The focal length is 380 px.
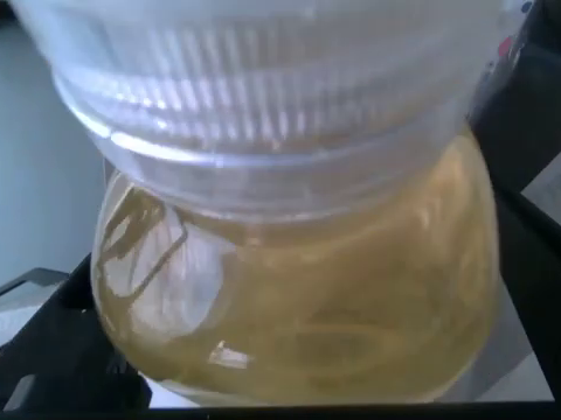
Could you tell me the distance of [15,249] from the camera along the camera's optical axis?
1052 millimetres

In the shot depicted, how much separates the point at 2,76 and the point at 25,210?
582 millimetres

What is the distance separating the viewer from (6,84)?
1.326 m

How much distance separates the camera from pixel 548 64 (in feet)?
0.372

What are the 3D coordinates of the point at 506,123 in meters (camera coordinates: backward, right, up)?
(-0.134, 0.082, 0.032)

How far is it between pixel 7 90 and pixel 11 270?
0.673 meters

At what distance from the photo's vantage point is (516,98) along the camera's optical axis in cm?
12.6

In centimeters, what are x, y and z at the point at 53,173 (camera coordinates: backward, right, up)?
(-114.7, -67.5, 11.0)

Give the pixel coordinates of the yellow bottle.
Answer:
[293, 291]

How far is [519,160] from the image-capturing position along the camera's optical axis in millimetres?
142

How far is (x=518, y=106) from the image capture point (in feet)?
0.418

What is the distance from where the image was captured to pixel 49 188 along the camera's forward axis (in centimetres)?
112.6

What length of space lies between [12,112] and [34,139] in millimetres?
159

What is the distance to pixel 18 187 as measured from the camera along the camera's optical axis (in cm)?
113.9
